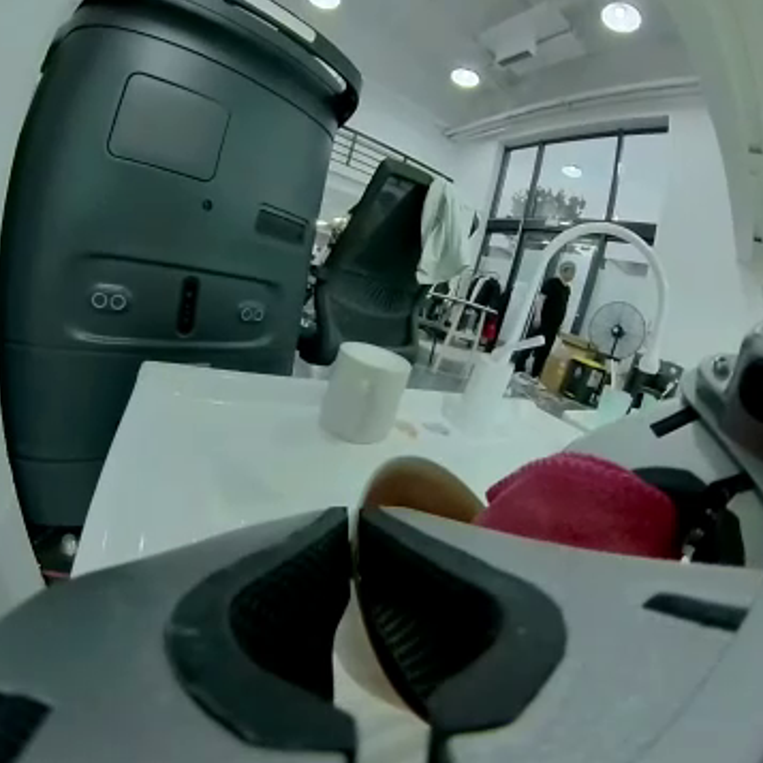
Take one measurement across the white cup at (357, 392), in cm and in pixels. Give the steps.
Real span ≈ 7.8 cm
Edge pixels: (328, 383), (397, 406)
Apparent span = √((397 - 328)² + (406 - 383)²) = 73 px
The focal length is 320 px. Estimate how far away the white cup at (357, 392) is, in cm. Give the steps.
Depth = focal length · real span / apparent span = 320 · 7.8 / 73 = 34.2 cm
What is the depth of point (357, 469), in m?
0.305
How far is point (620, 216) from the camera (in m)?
3.749
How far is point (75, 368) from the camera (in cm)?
38.1
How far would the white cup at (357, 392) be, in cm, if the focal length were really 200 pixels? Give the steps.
Depth = focal length · real span / apparent span = 200 · 7.8 / 73 = 21.4 cm
